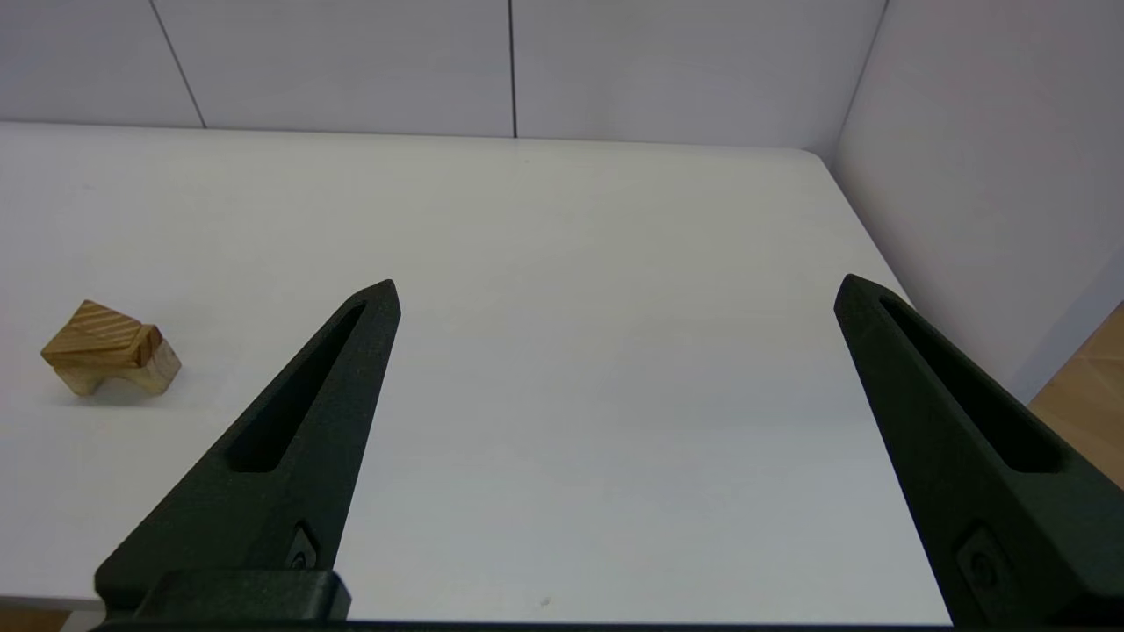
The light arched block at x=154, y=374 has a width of 7.3 cm.
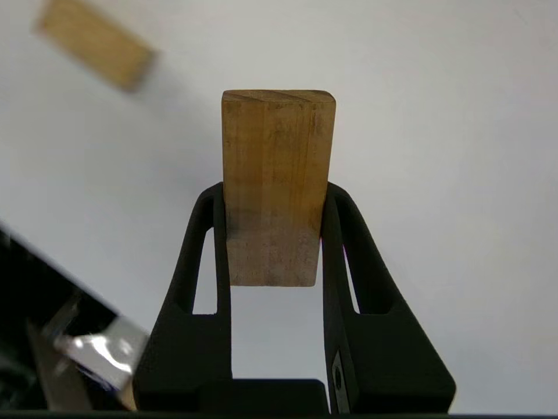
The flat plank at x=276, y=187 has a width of 3.2 cm.
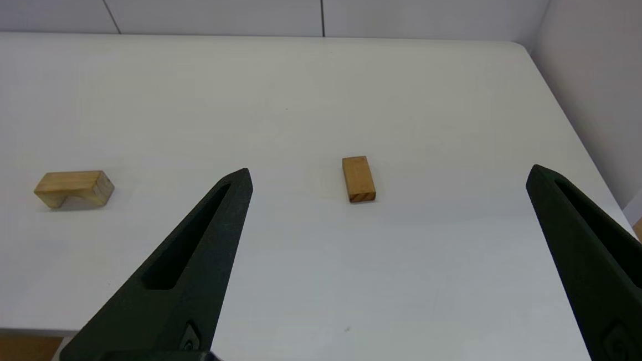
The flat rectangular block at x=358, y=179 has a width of 3.1 cm.
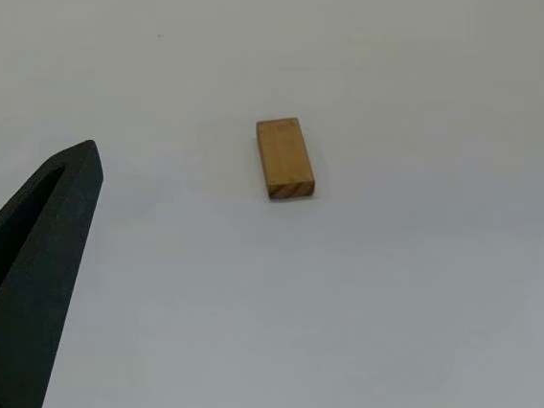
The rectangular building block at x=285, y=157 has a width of 3.0 cm.
